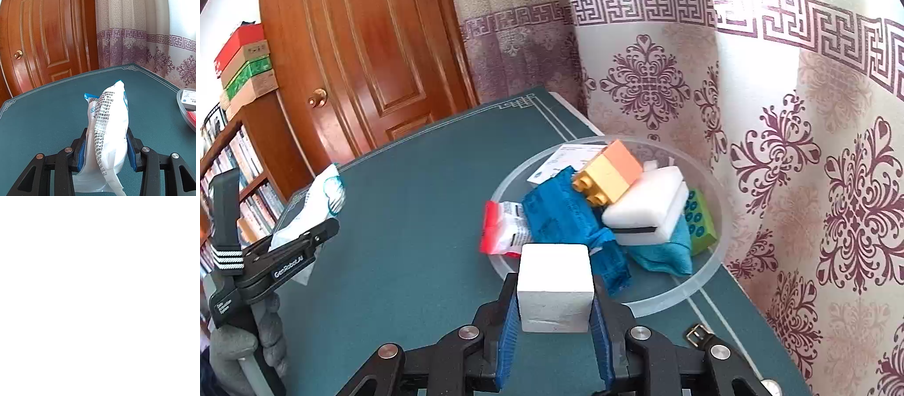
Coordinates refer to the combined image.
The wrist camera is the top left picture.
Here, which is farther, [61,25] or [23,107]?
[61,25]

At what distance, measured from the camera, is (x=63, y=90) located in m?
0.367

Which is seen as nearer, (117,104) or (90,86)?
(117,104)

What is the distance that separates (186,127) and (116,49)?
465mm

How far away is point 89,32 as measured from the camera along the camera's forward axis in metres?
0.703

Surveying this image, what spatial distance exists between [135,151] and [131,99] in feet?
0.758

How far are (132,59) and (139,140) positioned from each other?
0.547 m

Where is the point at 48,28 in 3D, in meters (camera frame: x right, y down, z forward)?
(-0.388, -0.528, 0.560)

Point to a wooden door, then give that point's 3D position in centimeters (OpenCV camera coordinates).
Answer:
(45,37), at (-40.9, -45.4, 59.2)

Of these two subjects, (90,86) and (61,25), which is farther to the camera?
(61,25)

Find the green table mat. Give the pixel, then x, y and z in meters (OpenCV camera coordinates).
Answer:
(41,119), at (-0.164, 0.060, 0.254)

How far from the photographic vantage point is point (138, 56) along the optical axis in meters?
0.521

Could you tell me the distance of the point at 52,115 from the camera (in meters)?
0.265

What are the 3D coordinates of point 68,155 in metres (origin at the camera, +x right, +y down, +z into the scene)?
(-0.025, 0.046, 0.071)

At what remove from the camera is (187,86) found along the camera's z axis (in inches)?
13.20

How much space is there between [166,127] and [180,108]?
0.204ft

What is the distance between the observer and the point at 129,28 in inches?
16.23

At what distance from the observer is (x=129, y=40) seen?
0.454 meters

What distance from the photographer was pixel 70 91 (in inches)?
14.18
